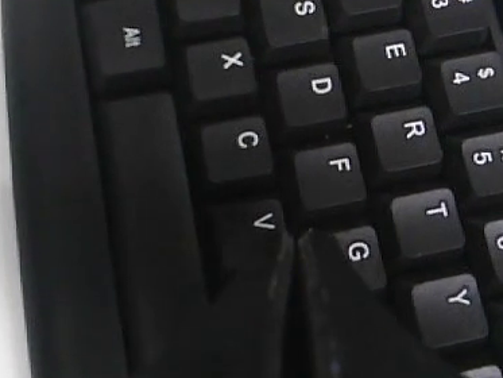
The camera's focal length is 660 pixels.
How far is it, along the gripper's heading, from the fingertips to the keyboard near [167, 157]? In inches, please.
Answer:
1.4
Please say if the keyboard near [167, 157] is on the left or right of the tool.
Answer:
left
